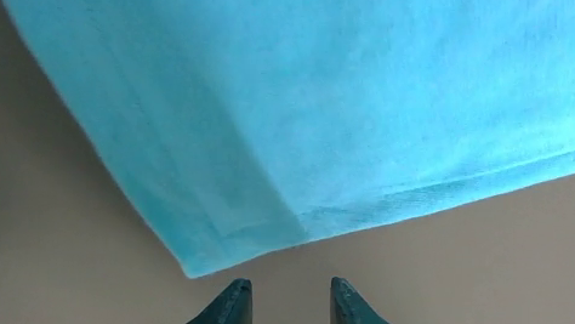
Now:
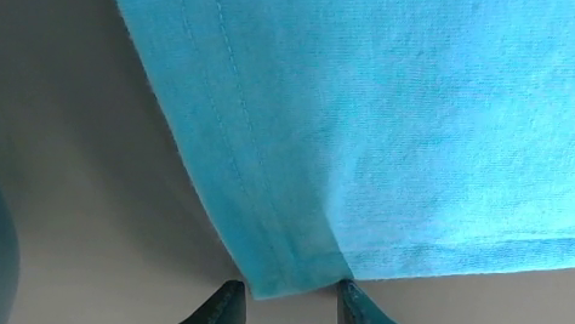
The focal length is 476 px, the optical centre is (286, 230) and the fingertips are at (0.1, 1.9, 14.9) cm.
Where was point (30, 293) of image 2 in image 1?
out of view
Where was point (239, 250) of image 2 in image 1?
[168, 234]
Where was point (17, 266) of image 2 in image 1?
out of view
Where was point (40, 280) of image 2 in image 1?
[4, 281]
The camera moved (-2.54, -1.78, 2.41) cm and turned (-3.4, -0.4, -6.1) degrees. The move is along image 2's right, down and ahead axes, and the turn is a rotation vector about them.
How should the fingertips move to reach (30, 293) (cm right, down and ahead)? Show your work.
In image 1: out of view, so can't triangulate
Depth ≈ 16.5 cm
Right of the camera = (x - centre x) · depth / focal length = (30 - 286) · 16.5 / 476 = -8.9 cm
Down from the camera = (y - centre y) · depth / focal length = (293 - 230) · 16.5 / 476 = 2.2 cm
Offset = (right, down, depth) - fingertips = (-8.9, 2.2, 16.5) - (0.1, 1.9, 14.9) = (-9.0, 0.3, 1.6) cm
Would closing now pinch that exact spot? no
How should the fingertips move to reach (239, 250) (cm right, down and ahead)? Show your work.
In image 1: (168, 234)
Lens distortion: small
With the camera's turn undone = (168, 234) rotated by (3.4, 0.4, 6.1) degrees = (173, 193)
Parallax in x = 173 - 239 = -66 px
Pixels from centre = 173 - 286 = -113 px
Depth = (focal length · move right - pixels from centre · move ahead) / parallax = (476 · (-2.54) - (-113) · 2.41) / (-66) = (-1209.04 - (-272.33)) / (-66) = -936.71 / (-66) = 14.2 cm
Right of the camera = (x - centre x) · depth / focal length = (239 - 286) · 14.2 / 476 = -1.4 cm
Down from the camera = (y - centre y) · depth / focal length = (250 - 230) · 14.2 / 476 = 0.6 cm
Offset = (right, down, depth) - fingertips = (-1.4, 0.6, 14.2) - (0.1, 1.9, 14.9) = (-1.5, -1.3, -0.7) cm
Would closing now pinch that exact spot? maybe
